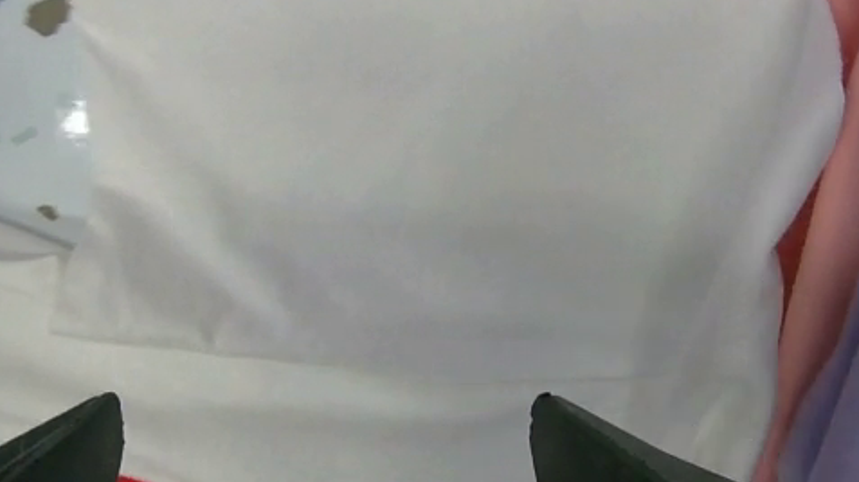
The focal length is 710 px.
How far do the fingertips need to slide left or right to match up with the cloth located at (x=847, y=211)?
Answer:
Right by 11.5 centimeters.
How far does the hand have to reach forward to get level with the cloth located at (x=847, y=211)?
Answer:
3.6 centimeters.
